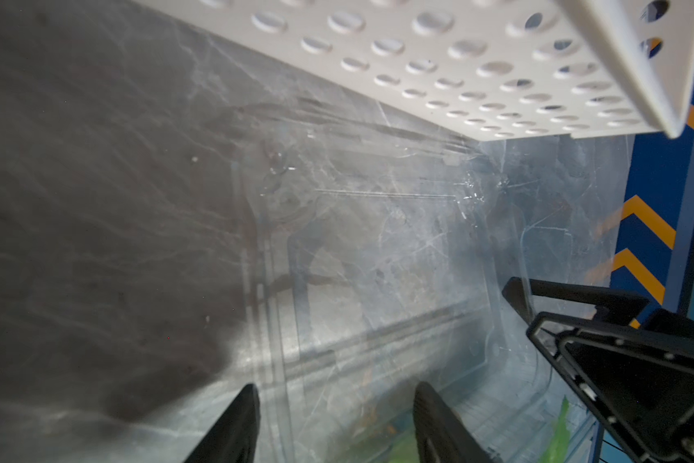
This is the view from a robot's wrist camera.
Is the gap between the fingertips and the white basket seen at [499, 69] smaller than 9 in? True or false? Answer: True
